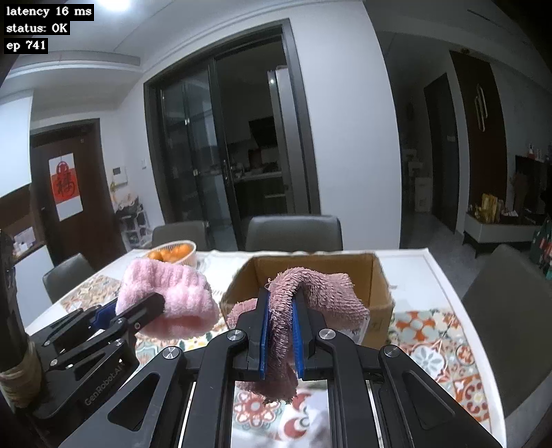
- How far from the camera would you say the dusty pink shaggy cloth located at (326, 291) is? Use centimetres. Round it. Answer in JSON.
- {"answer_cm": 13}
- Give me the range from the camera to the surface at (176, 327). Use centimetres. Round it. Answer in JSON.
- {"answer_cm": 15}
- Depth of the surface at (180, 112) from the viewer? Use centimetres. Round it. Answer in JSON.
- {"answer_cm": 159}
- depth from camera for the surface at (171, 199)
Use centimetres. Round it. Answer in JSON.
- {"answer_cm": 200}
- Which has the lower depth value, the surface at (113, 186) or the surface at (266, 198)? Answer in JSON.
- {"answer": "surface at (113, 186)"}
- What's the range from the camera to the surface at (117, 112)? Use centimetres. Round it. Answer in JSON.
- {"answer_cm": 163}
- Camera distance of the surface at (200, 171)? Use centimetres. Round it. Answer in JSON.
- {"answer_cm": 178}
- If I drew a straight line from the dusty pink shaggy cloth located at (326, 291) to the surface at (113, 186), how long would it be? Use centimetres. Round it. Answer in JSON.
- {"answer_cm": 259}
